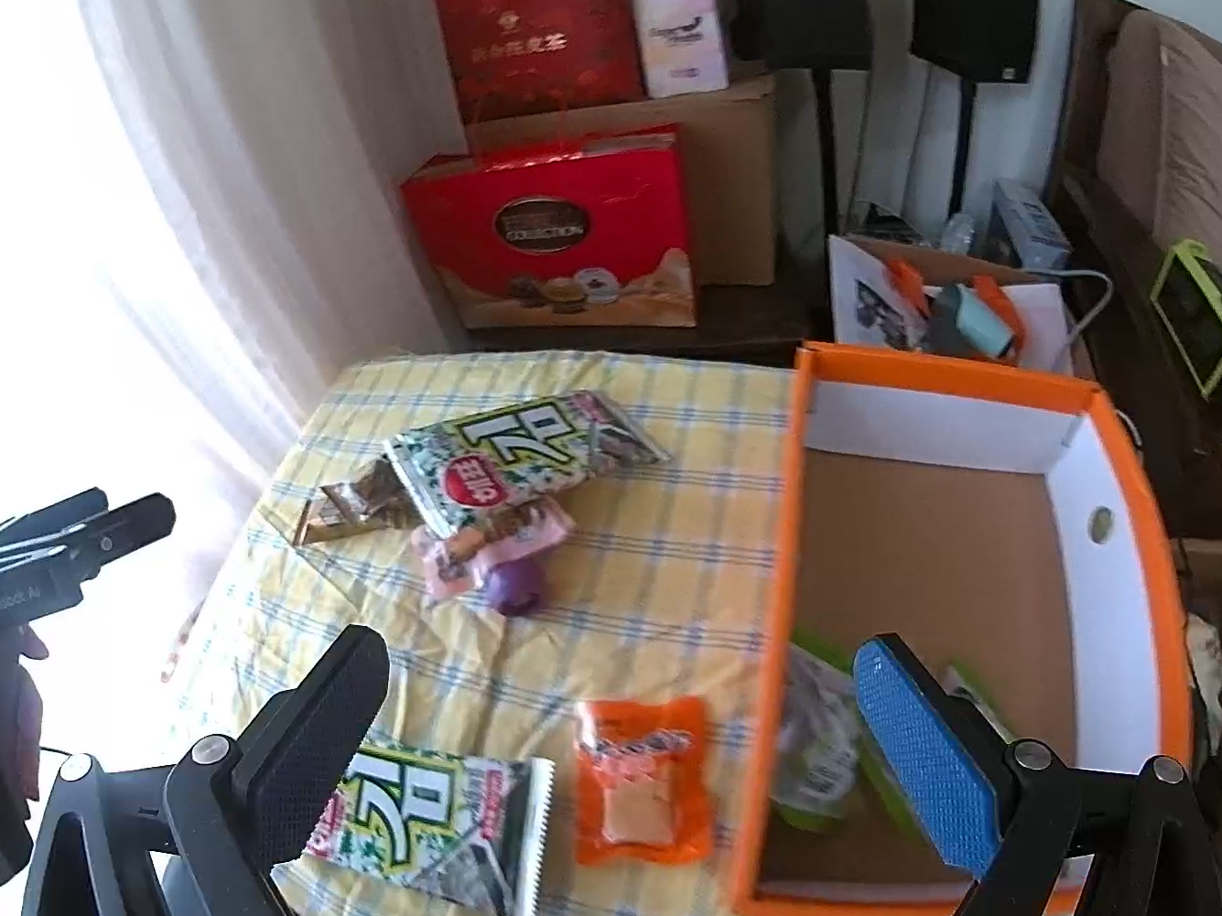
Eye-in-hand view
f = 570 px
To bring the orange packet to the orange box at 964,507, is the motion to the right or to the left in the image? right
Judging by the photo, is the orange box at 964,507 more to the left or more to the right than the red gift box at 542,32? right
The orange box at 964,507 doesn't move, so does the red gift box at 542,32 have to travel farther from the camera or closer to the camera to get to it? closer
